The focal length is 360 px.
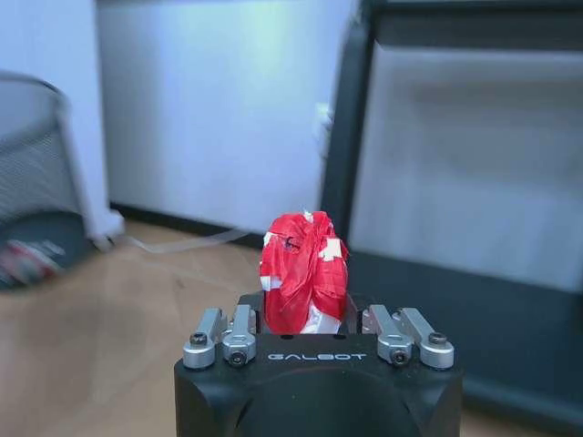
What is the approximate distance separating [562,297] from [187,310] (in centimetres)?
79.7

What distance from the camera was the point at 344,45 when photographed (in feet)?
2.028

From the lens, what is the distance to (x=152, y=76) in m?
1.090

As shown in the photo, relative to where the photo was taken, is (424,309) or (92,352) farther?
(424,309)

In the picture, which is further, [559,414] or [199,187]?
[199,187]

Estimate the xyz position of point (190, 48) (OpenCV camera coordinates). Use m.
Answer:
(-0.278, -0.495, 1.019)

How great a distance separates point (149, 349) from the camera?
2.057ft

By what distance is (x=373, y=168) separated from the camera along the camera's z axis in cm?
90.9

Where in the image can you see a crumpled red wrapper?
[302, 269]

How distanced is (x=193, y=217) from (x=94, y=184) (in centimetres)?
32.7

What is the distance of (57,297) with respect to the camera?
75.8 centimetres

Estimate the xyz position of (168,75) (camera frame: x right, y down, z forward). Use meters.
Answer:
(-0.356, -0.439, 1.068)

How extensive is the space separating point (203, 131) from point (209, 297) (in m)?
0.518

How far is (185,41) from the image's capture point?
1020mm

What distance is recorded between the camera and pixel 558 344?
0.592m

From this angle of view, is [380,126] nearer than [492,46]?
No

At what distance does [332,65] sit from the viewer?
0.885 metres

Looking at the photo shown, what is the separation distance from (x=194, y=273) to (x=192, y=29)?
0.681 metres
